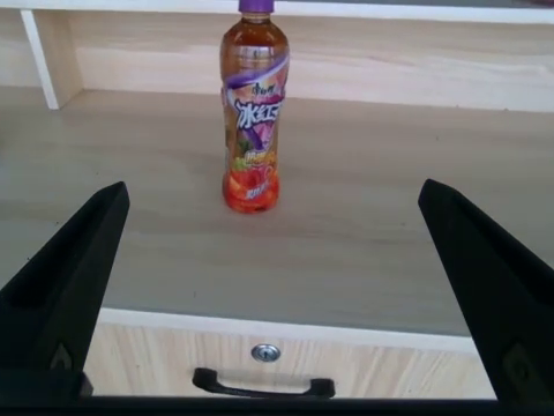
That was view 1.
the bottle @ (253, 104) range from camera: 13.1 inches
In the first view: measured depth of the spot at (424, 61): 23.9 inches
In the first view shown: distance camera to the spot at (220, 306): 12.2 inches
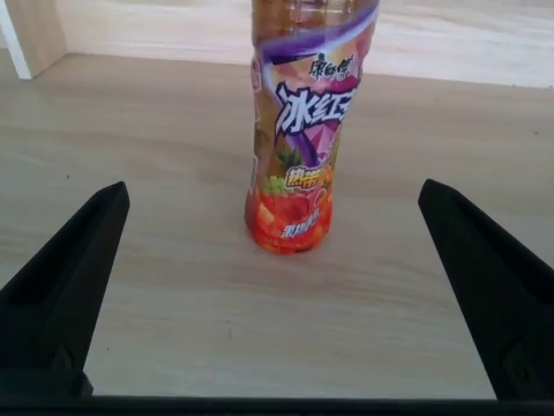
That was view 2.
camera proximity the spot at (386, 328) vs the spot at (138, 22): The spot at (386, 328)
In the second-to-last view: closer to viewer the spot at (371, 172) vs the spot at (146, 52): The spot at (371, 172)
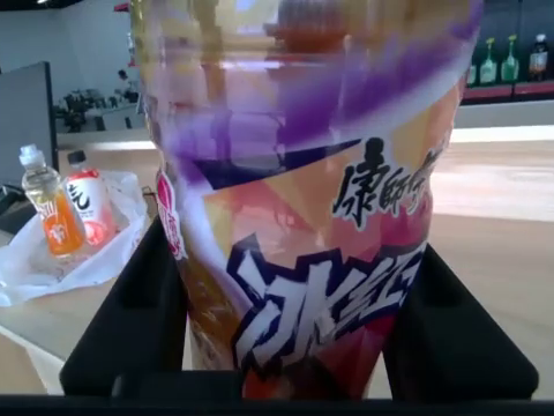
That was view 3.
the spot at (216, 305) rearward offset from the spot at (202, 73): 0.8 inches
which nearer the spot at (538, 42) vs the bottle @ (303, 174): The bottle @ (303, 174)
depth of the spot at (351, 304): 3.0 inches
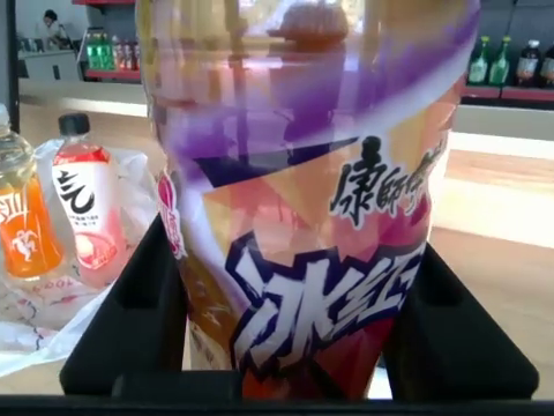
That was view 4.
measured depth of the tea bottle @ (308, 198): 2.6 inches
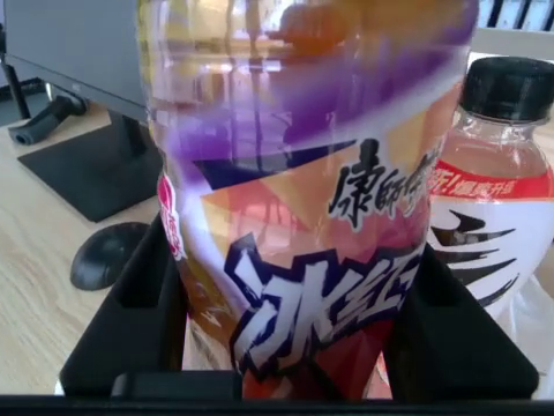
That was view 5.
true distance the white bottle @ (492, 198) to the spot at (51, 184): 18.2 inches
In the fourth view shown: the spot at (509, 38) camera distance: 64.1 inches
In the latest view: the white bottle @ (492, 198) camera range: 5.2 inches
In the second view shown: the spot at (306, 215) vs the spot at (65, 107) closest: The spot at (306, 215)
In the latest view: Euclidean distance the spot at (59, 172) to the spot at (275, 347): 18.9 inches
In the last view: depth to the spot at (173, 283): 3.4 inches
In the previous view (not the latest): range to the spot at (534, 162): 18.7 inches
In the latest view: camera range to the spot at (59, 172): 18.4 inches
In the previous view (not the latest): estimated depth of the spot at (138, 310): 3.1 inches
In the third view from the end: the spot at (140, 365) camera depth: 2.7 inches
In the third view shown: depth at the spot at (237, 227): 2.7 inches
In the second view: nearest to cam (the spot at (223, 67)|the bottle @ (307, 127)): The bottle @ (307, 127)
